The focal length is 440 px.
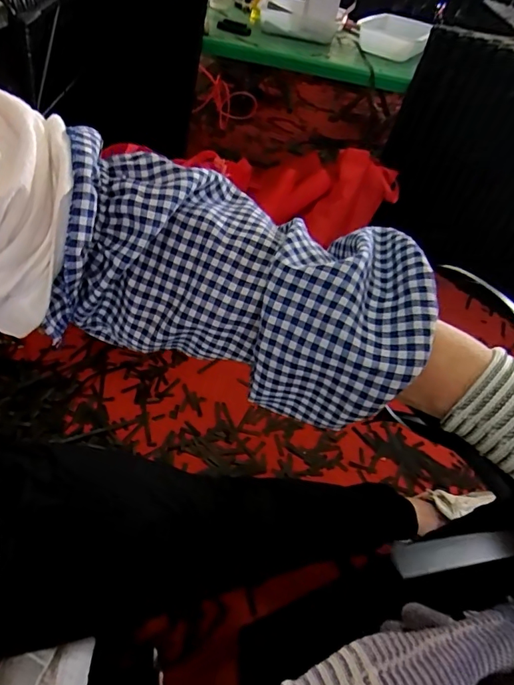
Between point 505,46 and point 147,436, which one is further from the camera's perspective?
point 505,46

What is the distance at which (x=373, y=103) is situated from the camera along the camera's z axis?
2230 millimetres

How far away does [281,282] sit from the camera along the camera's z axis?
0.240 m

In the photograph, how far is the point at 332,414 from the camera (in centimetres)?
25.9

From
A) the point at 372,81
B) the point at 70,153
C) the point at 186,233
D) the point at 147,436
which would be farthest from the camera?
the point at 372,81

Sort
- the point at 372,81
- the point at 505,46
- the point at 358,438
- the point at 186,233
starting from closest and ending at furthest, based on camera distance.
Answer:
1. the point at 186,233
2. the point at 358,438
3. the point at 505,46
4. the point at 372,81

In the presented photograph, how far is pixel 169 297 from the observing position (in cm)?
26.1

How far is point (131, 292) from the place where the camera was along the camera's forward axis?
258mm

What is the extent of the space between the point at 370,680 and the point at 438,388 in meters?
0.142

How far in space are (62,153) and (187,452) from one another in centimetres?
76.1

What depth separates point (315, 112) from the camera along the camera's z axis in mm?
2154

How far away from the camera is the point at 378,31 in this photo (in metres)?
1.319

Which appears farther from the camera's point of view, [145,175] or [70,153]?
[145,175]

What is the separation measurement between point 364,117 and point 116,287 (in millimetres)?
2253

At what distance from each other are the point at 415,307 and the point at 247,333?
0.296ft

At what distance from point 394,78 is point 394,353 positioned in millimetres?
1299

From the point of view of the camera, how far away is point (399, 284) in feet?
0.823

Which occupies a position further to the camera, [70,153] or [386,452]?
[386,452]

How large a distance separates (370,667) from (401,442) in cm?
83.3

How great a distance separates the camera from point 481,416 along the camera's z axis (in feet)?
0.772

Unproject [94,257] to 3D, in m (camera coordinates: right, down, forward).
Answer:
(-0.094, -0.049, 0.245)

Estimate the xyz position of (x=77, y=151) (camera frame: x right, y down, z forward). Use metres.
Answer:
(-0.092, -0.098, 0.215)

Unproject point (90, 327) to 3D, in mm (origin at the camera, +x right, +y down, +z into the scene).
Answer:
(-113, -10, 288)
